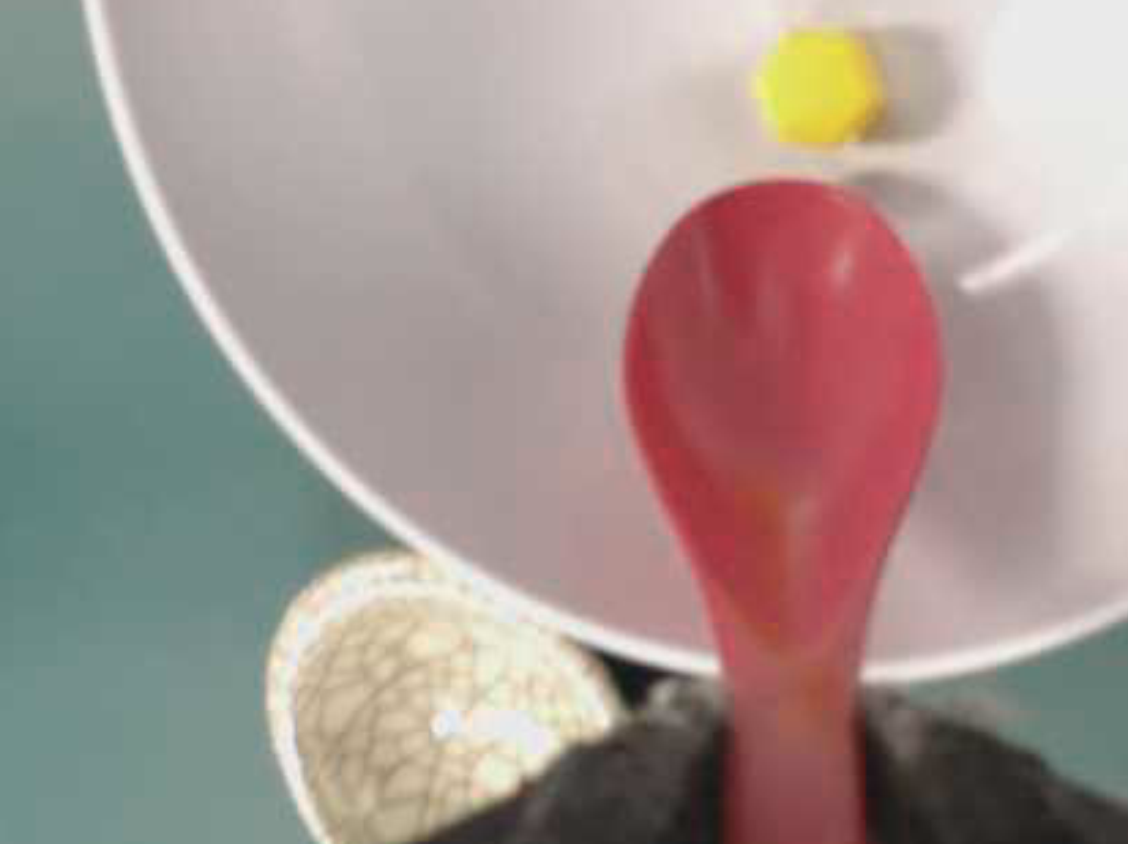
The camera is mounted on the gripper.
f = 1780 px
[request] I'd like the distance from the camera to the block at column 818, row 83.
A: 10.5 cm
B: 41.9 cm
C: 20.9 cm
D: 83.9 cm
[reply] C
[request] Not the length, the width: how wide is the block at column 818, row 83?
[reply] 1.5 cm
